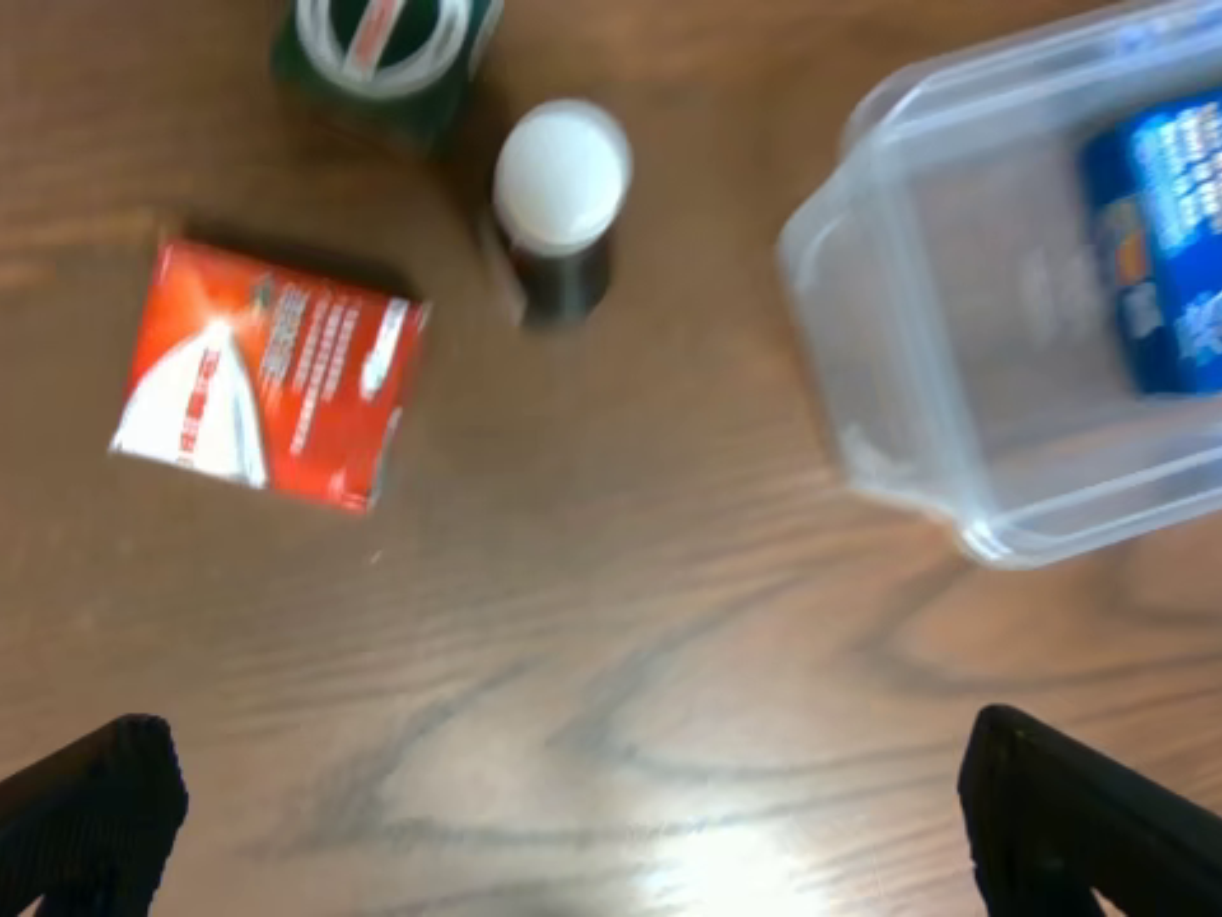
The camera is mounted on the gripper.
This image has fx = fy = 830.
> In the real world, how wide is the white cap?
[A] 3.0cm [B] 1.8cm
A
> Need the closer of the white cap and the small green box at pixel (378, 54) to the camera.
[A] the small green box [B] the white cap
B
